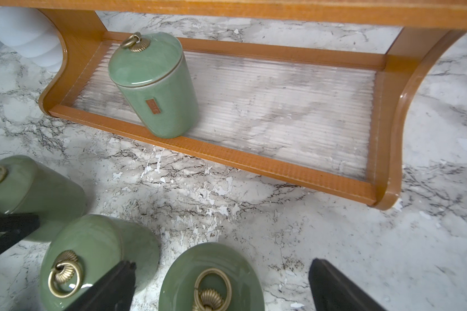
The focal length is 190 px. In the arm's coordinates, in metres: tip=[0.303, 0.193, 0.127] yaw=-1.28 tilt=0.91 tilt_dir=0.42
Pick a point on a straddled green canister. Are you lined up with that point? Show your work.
Straddled green canister: at (148, 70)
Where the gripper would land, going straight down: (234, 270)
Error right in the image: about -0.073 m
Error up in the image: about 0.155 m
Image right, in the arm's axes = (cos(yaw), sin(yaw)) = (cos(-1.28), sin(-1.28)) = (0.287, -0.958)
Image up, in the arm's axes = (-sin(yaw), cos(yaw)) = (0.958, 0.287)
Move = error right * image right + error up * image up = -0.073 * (0.287, -0.958) + 0.155 * (0.958, 0.287) = (0.128, 0.114) m
Goal = tip + move = (0.303, 0.193) + (0.128, 0.114) = (0.431, 0.307) m
Length of the move = sqrt(0.128^2 + 0.114^2) = 0.171 m
Lined up (within 0.02 m)? 0.171 >= 0.02, so no
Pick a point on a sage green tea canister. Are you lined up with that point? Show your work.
Sage green tea canister: at (98, 240)
Where the gripper would land, going straight down: (234, 270)
Error right in the image: about -0.110 m
Error up in the image: about 0.017 m
Image right, in the arm's axes = (cos(yaw), sin(yaw)) = (cos(-1.28), sin(-1.28)) = (0.287, -0.958)
Image up, in the arm's axes = (-sin(yaw), cos(yaw)) = (0.958, 0.287)
Move = error right * image right + error up * image up = -0.110 * (0.287, -0.958) + 0.017 * (0.958, 0.287) = (-0.015, 0.110) m
Goal = tip + move = (0.303, 0.193) + (-0.015, 0.110) = (0.288, 0.303) m
Length of the move = sqrt((-0.015)^2 + 0.110^2) = 0.111 m
Lined up (within 0.02 m)? 0.111 >= 0.02, so no
